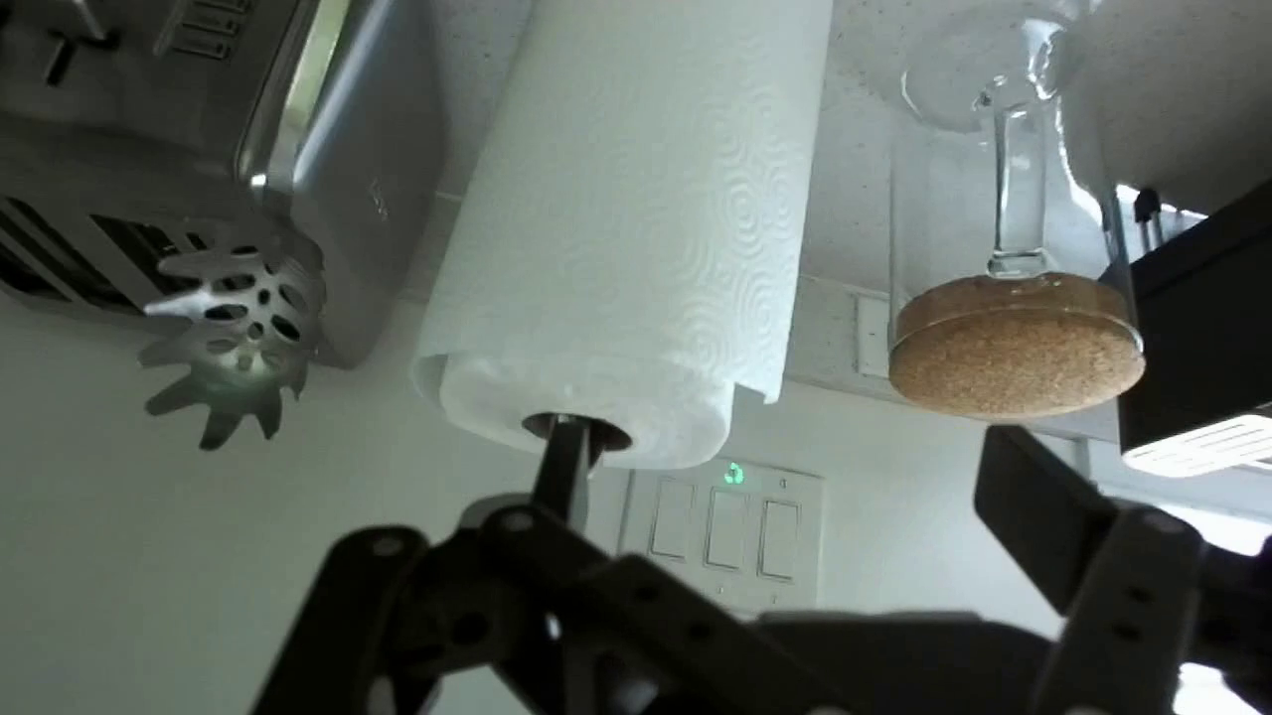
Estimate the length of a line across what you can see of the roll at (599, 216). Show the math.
Physical size ≈ 13.0 cm
Opposite edges: (467, 198), (801, 245)
Size in the image = √((801 - 467)² + (245 - 198)²) = 337 px
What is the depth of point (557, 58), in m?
0.260
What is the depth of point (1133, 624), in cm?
8.6
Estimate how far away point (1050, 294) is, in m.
0.325
